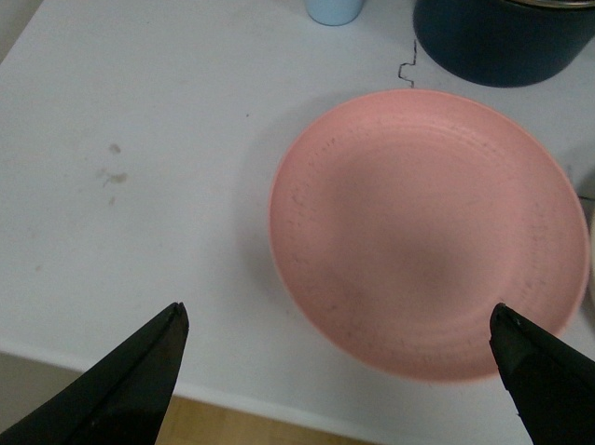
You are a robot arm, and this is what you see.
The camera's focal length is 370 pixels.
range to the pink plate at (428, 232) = 29 centimeters
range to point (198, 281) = 28 centimeters
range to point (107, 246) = 29 centimeters
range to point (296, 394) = 24 centimeters
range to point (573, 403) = 7 centimeters
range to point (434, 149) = 32 centimeters
